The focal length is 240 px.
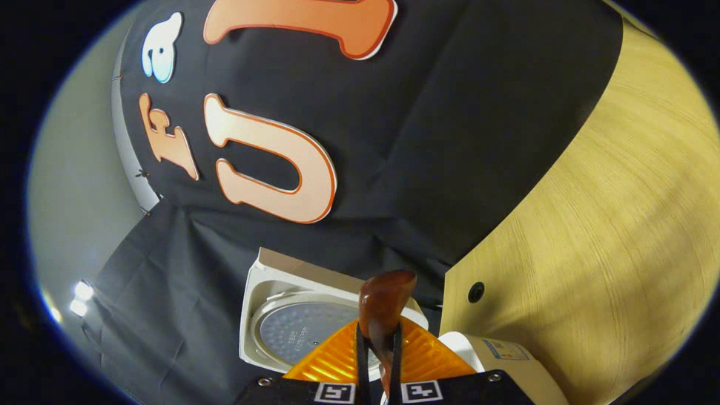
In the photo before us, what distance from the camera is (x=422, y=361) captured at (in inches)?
3.16

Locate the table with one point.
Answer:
[624, 235]

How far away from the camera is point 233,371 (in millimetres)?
530

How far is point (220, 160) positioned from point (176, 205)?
621mm

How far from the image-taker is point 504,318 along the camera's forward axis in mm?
328

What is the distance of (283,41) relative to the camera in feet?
0.825

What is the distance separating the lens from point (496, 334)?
325 mm

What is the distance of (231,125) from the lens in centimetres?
38.2

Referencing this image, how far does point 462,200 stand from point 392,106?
0.759ft

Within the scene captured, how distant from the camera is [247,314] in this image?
0.205m

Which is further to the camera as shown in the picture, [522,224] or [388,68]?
[522,224]

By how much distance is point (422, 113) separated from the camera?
0.305 meters

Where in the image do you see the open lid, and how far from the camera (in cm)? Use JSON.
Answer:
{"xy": [291, 320], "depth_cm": 21.0}

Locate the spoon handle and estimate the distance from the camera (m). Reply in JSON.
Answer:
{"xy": [382, 305], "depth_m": 0.101}

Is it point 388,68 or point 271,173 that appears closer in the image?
point 388,68

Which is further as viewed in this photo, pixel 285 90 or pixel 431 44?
pixel 285 90

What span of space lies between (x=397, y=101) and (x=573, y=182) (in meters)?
0.332

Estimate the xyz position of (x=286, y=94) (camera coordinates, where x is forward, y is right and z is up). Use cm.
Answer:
(31.8, -11.3, 18.6)

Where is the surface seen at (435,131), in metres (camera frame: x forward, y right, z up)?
(0.322, 0.109, 0.118)

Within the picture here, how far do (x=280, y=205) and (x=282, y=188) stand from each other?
0.060 meters
